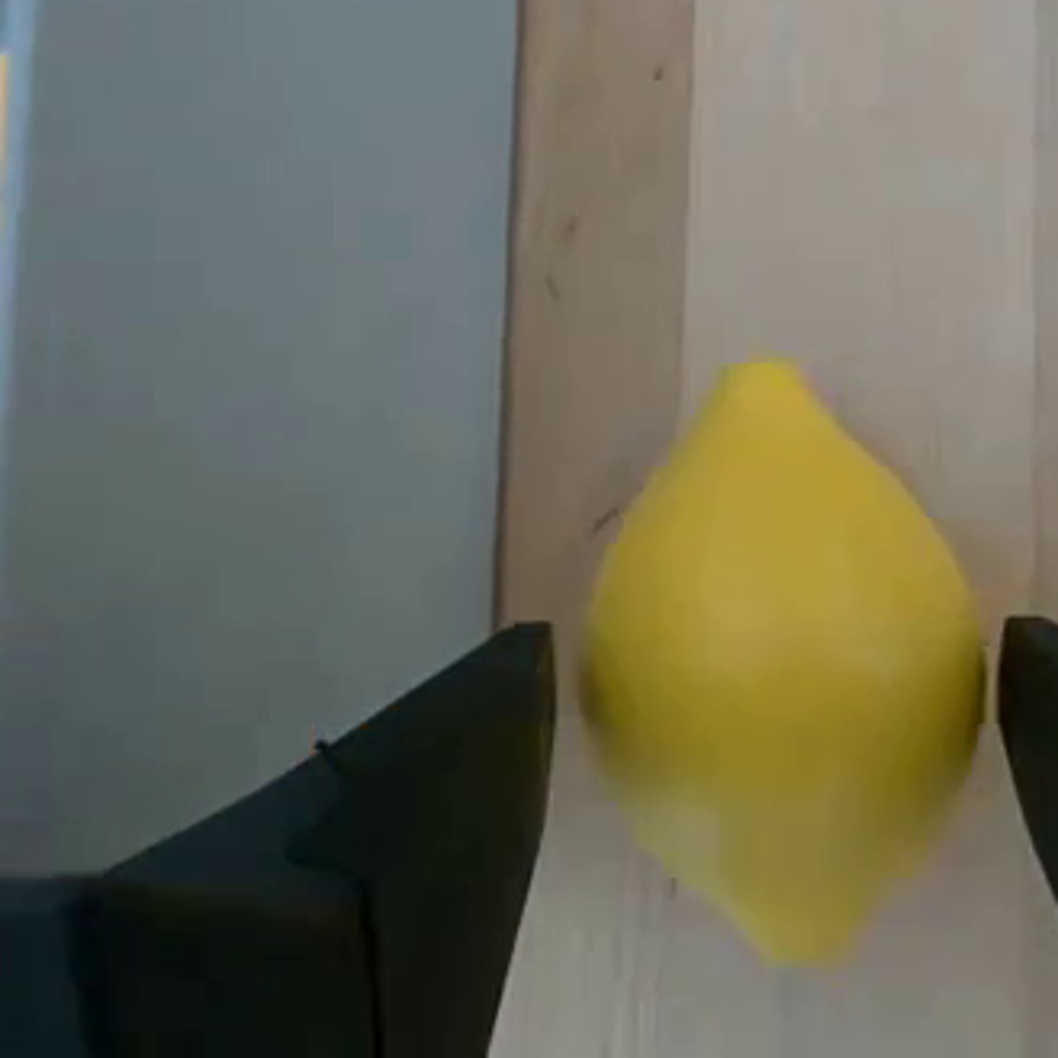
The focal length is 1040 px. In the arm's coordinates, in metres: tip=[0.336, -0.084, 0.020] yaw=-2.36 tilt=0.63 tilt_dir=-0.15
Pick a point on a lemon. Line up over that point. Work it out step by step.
Lemon: pixel (783, 657)
Where the gripper would land: (775, 662)
Error right in the picture ≈ 0.004 m
Error up in the picture ≈ 0.001 m
Picture right, in the arm's axes = (cos(yaw), sin(yaw)) = (cos(-2.36), sin(-2.36)) = (-0.710, -0.704)
Picture up, in the arm's axes = (-sin(yaw), cos(yaw)) = (0.704, -0.710)
Move = error right × picture right + error up × picture up = 0.004 × (-0.710, -0.704) + 0.001 × (0.704, -0.710) = (-0.002, -0.004) m
Goal = tip + move = (0.336, -0.084) + (-0.002, -0.004) = (0.334, -0.088) m
Distance to move = √((-0.002)² + (-0.004)²) = 0.004 m
Lined up already (within 0.02 m)? 0.004 < 0.02, so yes
